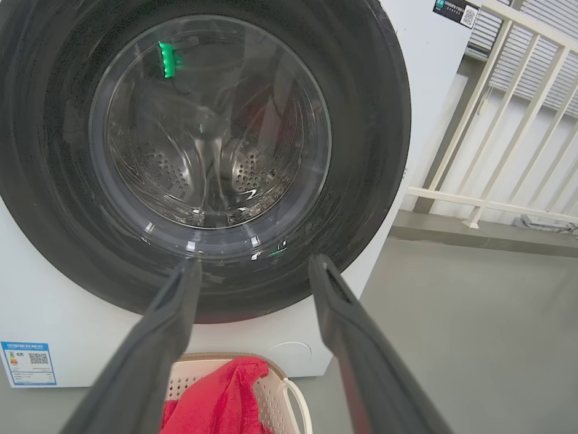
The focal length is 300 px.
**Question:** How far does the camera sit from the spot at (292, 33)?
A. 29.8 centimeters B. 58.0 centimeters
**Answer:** A

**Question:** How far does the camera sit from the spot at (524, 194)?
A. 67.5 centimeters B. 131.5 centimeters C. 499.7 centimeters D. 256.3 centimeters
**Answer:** B

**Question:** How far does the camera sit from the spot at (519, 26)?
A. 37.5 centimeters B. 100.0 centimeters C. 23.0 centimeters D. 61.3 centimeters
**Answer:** B

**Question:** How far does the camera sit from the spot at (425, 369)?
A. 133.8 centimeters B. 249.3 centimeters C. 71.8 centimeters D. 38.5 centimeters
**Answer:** C

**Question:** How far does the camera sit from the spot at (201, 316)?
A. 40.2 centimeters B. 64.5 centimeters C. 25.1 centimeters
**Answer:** A

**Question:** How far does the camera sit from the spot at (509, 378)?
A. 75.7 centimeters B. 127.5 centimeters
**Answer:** A

